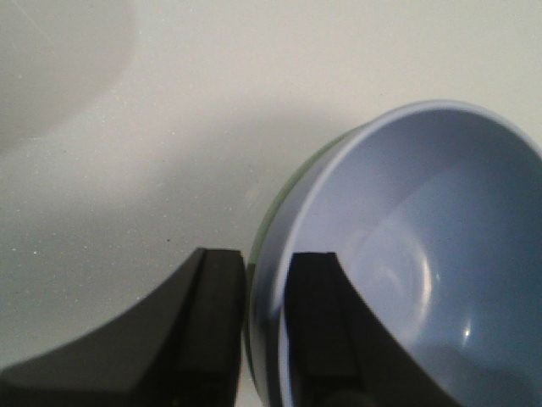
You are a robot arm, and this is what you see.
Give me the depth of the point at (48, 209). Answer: 186 millimetres
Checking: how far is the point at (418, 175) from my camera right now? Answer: 171 millimetres
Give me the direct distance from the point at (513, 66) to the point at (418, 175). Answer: 105 millimetres
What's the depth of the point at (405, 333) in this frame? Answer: 182 millimetres
